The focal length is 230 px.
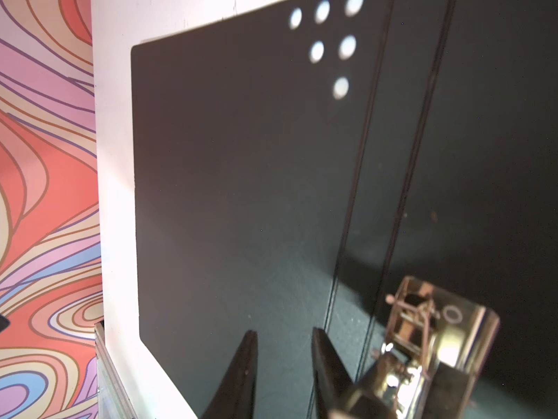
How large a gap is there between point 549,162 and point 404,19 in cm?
6.4

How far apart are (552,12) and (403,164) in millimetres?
51

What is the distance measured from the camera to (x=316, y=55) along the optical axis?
108 mm

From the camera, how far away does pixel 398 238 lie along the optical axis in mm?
93

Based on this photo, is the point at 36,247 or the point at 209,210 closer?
the point at 209,210

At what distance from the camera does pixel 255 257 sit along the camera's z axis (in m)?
0.150

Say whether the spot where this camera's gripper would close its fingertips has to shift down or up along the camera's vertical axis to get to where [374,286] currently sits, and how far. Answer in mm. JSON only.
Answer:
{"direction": "up", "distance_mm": 19}

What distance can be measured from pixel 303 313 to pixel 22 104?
477 millimetres

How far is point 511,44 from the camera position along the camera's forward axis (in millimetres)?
68

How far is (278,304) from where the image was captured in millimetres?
141

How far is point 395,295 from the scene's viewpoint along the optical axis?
96 millimetres

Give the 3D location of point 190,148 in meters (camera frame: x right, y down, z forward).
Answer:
(-0.070, -0.045, 0.187)

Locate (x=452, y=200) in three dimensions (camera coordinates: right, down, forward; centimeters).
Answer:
(6.1, -0.3, 8.1)

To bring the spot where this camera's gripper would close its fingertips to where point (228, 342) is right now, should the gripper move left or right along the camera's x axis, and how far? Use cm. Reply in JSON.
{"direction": "left", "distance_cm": 3.9}

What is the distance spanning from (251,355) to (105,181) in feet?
1.236

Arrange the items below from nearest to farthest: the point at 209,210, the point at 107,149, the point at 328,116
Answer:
the point at 328,116, the point at 209,210, the point at 107,149

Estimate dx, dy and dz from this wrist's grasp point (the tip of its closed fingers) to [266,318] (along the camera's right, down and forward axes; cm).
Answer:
(-0.8, 1.4, 5.5)

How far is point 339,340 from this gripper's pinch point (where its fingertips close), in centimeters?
3.8

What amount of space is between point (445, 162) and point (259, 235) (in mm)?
101

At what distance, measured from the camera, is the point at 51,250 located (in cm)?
41.5

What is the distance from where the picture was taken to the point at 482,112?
73 millimetres

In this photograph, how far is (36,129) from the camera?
1.172 feet

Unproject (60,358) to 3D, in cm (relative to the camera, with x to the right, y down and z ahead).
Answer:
(-43.8, 27.9, 47.6)

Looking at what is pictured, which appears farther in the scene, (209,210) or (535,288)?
(209,210)

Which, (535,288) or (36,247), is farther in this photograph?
(36,247)

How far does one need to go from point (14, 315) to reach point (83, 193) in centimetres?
22.2

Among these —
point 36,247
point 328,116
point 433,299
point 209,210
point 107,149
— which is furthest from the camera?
point 36,247
